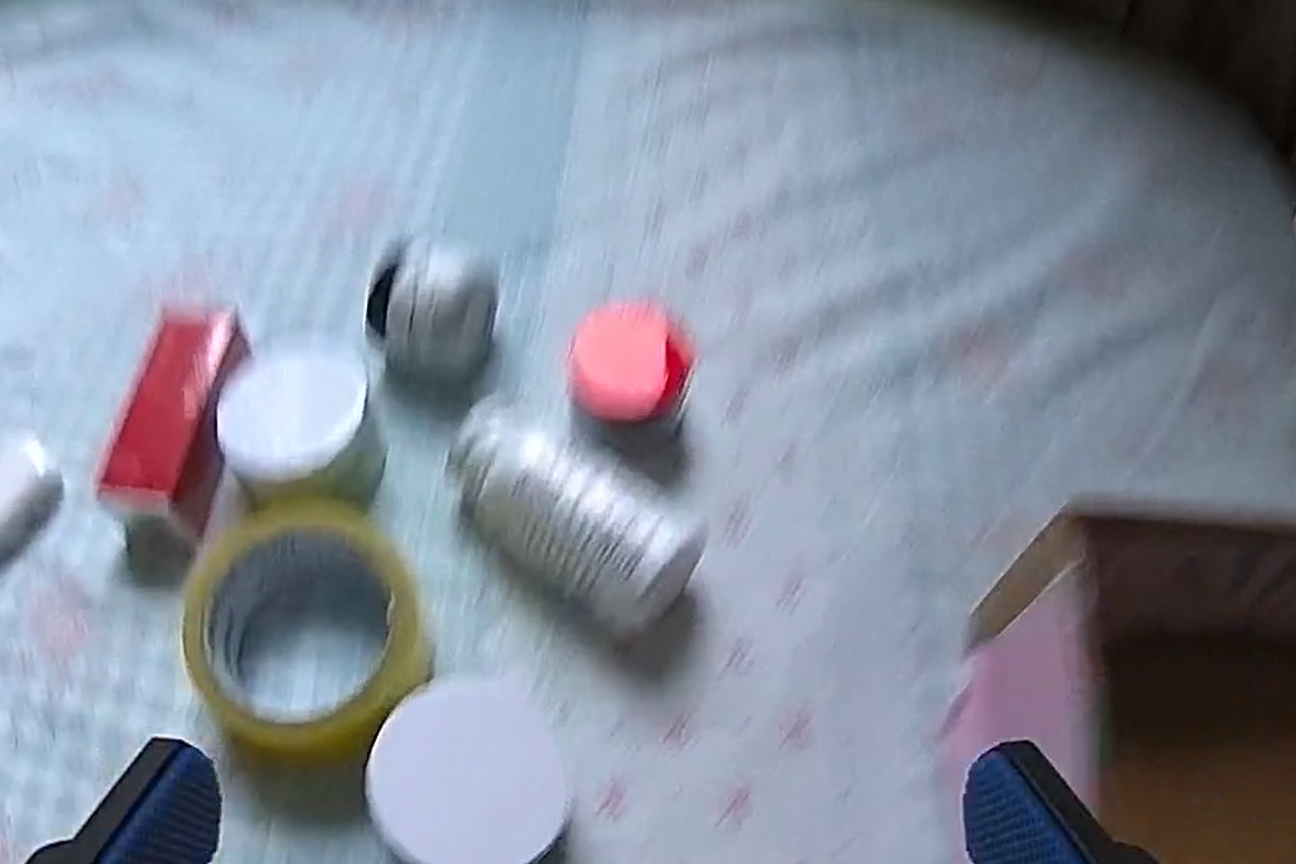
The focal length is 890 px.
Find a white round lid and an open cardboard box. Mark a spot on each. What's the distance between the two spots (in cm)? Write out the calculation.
White round lid: at (467, 779), depth ≈ 28.0 cm
Open cardboard box: at (1292, 712), depth ≈ 31.5 cm
Difference across the image ≈ 37.9 cm
Depth difference = 31.5 - 28.0 = 3.5 cm
Total distance = √(difference across the image² + depth difference²) = √(37.9² + 3.5²) = 38.1 cm
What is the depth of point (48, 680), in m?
0.33
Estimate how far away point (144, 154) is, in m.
0.49
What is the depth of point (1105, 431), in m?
0.40
